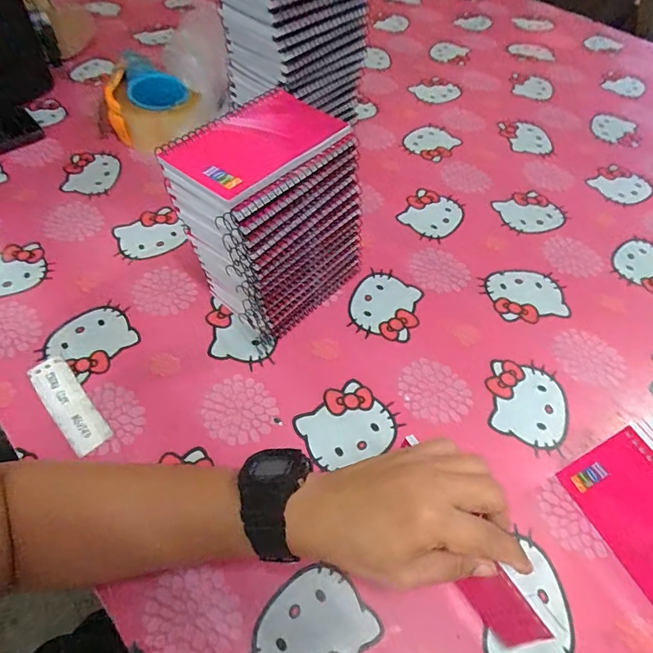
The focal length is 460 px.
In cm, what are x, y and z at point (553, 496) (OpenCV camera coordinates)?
(18.3, 13.8, 36.8)

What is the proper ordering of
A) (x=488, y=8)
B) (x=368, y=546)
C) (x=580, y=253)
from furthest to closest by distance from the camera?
(x=488, y=8), (x=580, y=253), (x=368, y=546)

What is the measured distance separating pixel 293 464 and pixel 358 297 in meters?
0.24

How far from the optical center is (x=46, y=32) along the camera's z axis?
2.256 feet

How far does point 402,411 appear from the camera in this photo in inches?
16.07

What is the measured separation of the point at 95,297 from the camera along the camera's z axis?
0.47m

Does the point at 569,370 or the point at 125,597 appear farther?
the point at 569,370

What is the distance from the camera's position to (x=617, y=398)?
422 millimetres

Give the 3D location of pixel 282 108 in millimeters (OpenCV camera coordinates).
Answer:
(-36, -181, 380)

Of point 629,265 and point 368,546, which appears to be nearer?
point 368,546

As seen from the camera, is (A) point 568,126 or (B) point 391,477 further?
(A) point 568,126

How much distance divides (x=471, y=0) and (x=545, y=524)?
108.0cm

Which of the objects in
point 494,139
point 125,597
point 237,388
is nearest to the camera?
point 125,597

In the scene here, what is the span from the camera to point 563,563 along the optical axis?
34.1 centimetres

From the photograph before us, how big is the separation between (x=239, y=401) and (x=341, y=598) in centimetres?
17.6

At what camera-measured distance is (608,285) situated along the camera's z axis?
1.668 ft

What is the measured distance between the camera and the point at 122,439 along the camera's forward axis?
384 mm

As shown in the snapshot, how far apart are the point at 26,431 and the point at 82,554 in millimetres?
155

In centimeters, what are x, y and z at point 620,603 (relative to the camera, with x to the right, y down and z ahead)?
(20.9, 19.7, 32.5)

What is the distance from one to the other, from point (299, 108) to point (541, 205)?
14.17 inches

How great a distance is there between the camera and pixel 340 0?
452 mm

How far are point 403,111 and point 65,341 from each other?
0.56 metres

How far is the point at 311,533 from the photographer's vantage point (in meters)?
0.26
